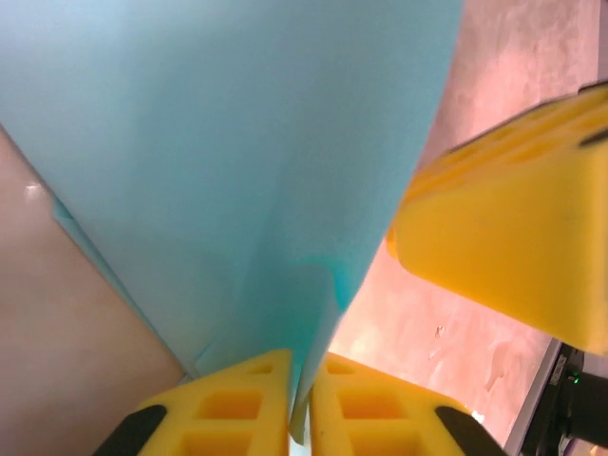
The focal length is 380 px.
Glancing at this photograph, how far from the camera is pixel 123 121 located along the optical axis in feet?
0.228

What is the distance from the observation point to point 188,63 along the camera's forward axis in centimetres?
7.8

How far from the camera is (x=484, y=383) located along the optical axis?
8.85 inches

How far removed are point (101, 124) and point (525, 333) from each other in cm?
31.7

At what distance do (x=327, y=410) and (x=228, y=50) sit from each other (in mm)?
77

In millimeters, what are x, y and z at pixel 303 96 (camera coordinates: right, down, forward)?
(2, -37, 102)

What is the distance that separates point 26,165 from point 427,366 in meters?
0.166

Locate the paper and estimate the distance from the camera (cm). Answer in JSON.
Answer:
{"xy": [238, 142], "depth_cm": 9.0}

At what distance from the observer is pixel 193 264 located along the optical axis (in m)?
0.084

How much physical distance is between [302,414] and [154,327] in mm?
36

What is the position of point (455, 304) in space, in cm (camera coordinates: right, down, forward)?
(7.8, 3.6, 18.5)

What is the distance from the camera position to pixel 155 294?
78 mm

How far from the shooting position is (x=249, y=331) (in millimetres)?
95

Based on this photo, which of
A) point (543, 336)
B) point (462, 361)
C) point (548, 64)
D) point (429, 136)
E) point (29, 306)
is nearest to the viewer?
point (29, 306)

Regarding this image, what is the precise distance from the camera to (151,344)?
7.7 centimetres

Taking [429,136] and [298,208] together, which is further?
[429,136]

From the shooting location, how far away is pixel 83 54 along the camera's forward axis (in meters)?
0.064

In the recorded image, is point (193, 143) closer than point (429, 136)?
Yes
